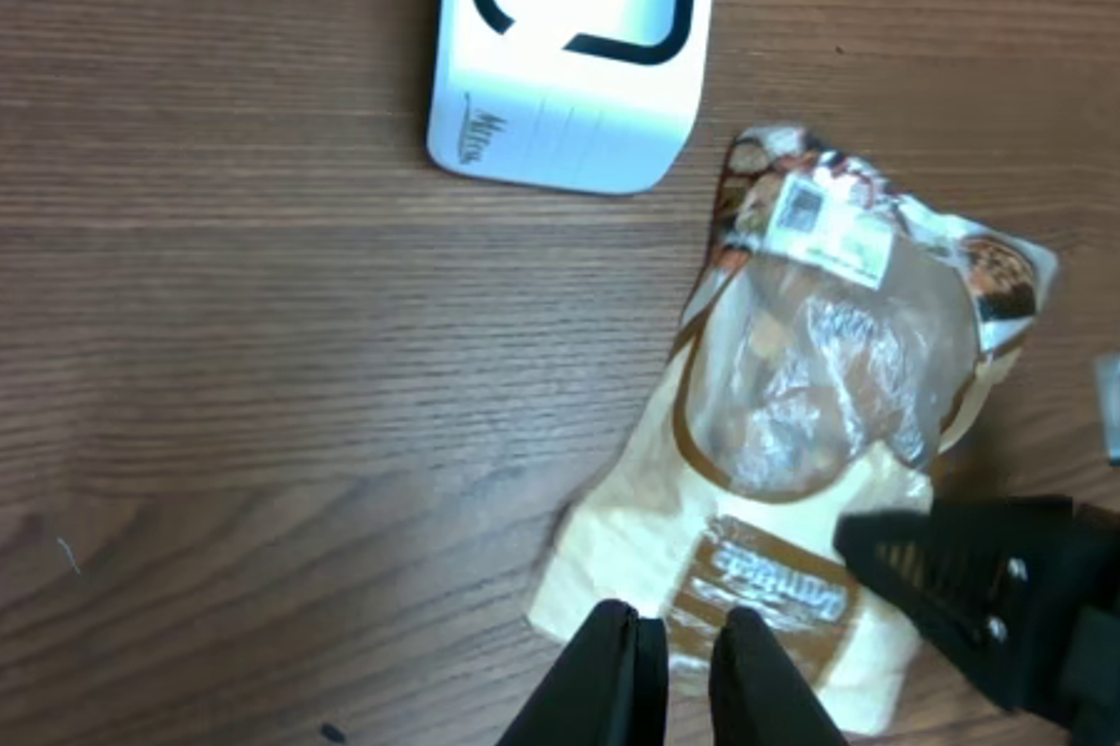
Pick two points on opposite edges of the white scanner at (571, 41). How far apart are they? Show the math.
Actual span ≈ 8.6 cm
Opposite edges: (441, 29), (704, 55)
Apparent span = √((704 - 441)² + (55 - 29)²) = 264 px
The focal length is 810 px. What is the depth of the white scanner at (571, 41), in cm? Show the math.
Distance from the camera = focal length × actual span / apparent span = 810 × 8.6 / 264 = 26.4 cm
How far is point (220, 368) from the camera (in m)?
0.270
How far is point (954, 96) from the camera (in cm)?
40.4
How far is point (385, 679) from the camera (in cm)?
27.3
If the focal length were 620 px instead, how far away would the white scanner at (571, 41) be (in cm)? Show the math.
Distance from the camera = focal length × actual span / apparent span = 620 × 8.6 / 264 = 20.2 cm
